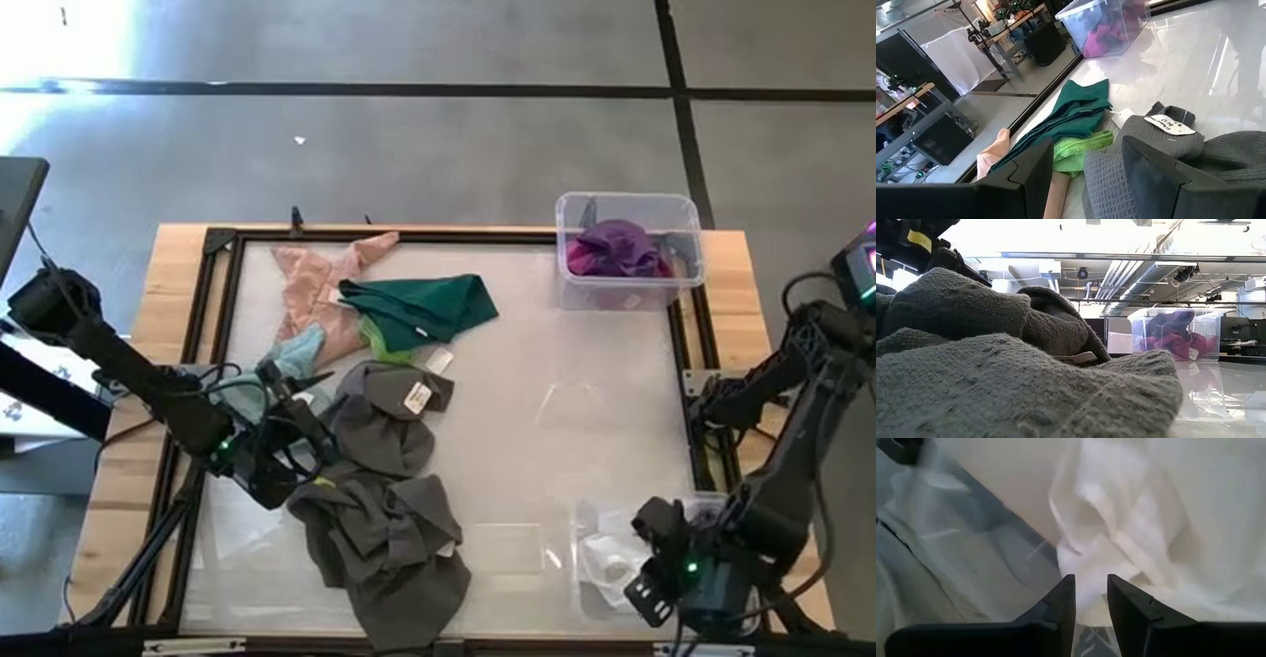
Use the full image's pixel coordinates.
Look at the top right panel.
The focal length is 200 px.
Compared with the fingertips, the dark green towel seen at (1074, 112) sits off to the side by 0.8 cm to the left.
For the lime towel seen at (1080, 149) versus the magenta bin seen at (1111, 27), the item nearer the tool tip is the lime towel.
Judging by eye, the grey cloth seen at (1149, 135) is 20.6 cm from the camera.
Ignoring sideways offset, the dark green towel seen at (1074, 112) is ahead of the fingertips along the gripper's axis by 20.1 cm.
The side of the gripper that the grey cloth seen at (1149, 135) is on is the right.
